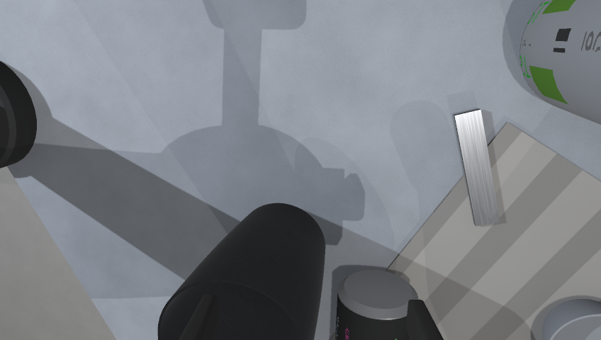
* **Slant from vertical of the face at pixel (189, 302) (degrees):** 2 degrees
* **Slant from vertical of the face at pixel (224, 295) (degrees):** 4 degrees
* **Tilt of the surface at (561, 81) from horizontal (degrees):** 90 degrees
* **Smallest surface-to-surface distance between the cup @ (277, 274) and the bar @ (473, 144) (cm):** 10.2cm
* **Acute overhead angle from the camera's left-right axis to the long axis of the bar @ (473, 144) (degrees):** 74 degrees
